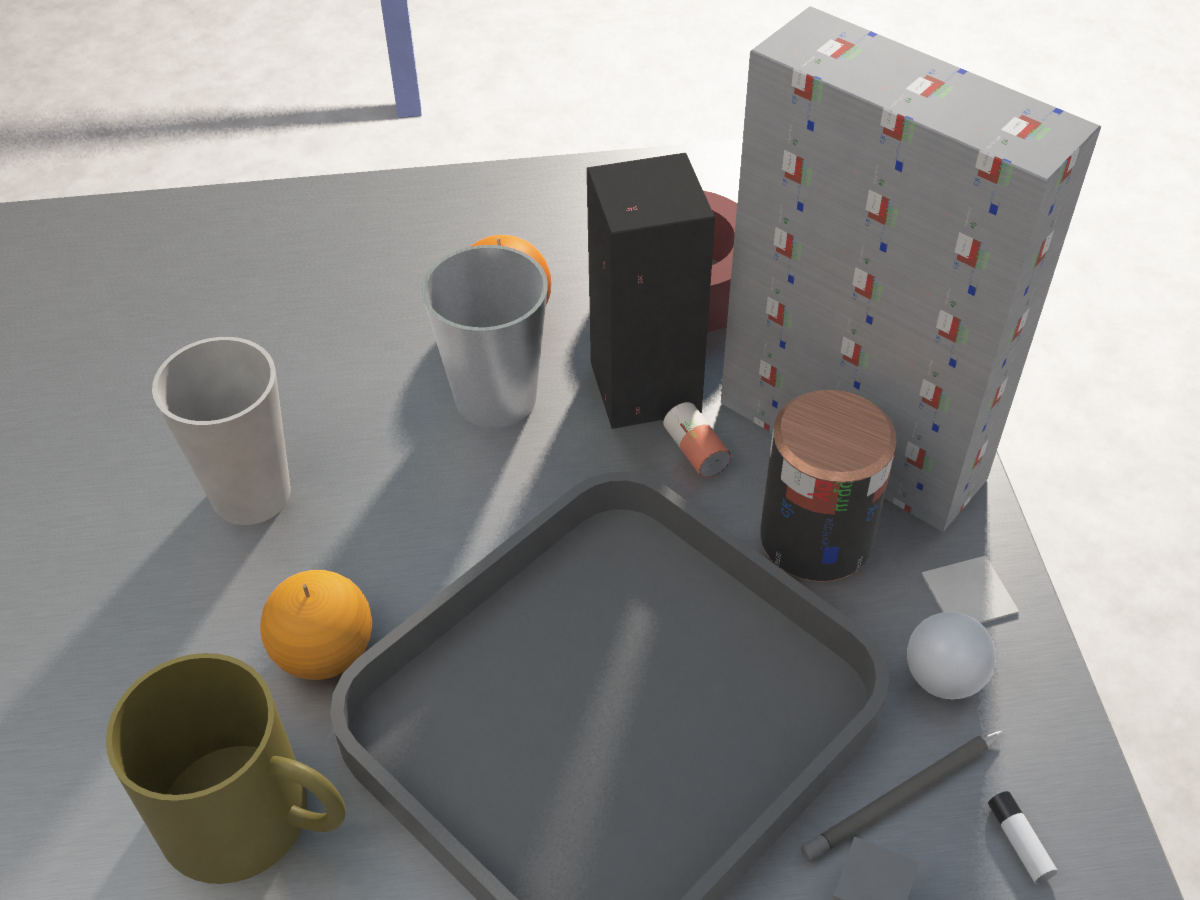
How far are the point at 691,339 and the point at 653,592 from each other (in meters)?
0.174

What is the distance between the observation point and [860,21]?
2757 mm

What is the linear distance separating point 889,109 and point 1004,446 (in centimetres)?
137.6

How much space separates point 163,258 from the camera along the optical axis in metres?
1.096

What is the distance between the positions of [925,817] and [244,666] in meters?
0.390

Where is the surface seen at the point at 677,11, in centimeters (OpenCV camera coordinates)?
(15.9, -89.7, 278.8)

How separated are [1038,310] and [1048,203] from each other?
11.4 cm

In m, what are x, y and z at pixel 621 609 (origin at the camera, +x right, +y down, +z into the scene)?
(0.014, 0.101, 0.867)

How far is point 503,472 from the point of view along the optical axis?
0.946 meters

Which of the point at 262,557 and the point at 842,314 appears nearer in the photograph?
the point at 842,314

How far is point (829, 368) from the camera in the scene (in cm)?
88.3

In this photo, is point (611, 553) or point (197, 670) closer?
point (197, 670)

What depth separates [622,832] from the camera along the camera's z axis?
0.769 metres

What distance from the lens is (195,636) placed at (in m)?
0.861

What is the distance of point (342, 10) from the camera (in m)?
2.804

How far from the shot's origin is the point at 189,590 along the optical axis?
0.884 metres

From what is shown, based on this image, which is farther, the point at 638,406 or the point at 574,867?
the point at 638,406
